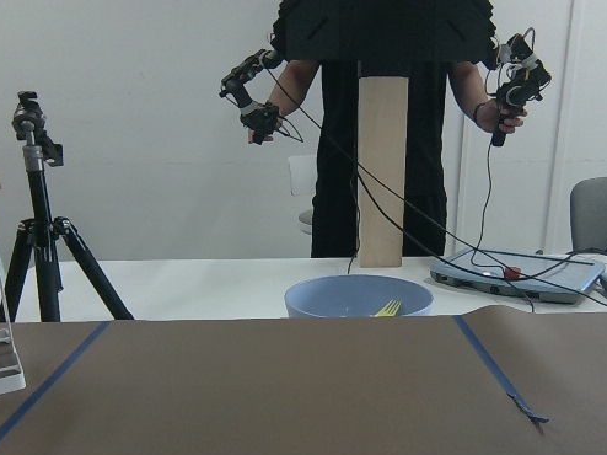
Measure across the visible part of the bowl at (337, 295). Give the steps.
Actual size ≈ 19.5 cm
Opposite edges: (285, 295), (431, 295)
Size in pixels = 431 - 285 = 146 px
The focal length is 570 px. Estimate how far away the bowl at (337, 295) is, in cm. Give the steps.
Distance = focal length · actual size / size in pixels = 570 · 19.5 / 146 = 76.1 cm
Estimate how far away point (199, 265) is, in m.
1.262
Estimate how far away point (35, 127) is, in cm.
73.8
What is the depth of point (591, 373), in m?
0.522
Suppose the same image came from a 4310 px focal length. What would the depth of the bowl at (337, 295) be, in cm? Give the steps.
Distance = focal length · actual size / size in pixels = 4310 · 19.5 / 146 = 575.7 cm
